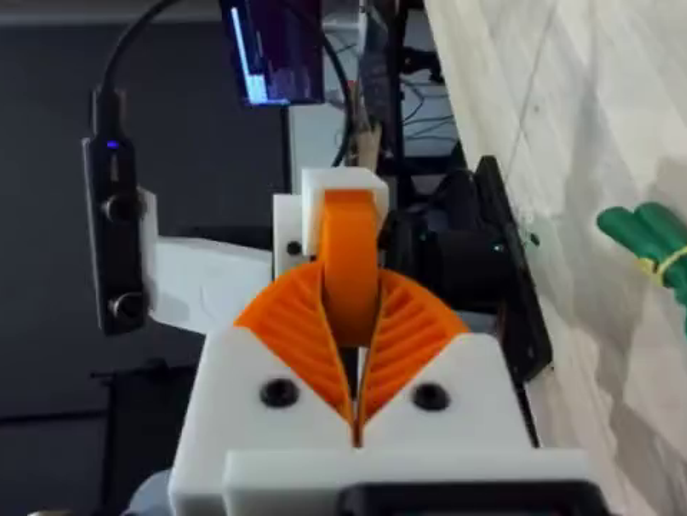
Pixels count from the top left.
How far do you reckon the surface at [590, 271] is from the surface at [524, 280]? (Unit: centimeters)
8.8 centimeters.
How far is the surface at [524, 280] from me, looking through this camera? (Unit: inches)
16.5 inches.
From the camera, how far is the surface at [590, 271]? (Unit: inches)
13.1 inches.
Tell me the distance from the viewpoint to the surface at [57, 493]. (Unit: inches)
83.0 inches.
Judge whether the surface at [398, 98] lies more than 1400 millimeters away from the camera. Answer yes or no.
No.
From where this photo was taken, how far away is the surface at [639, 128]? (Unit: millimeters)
275 millimeters.
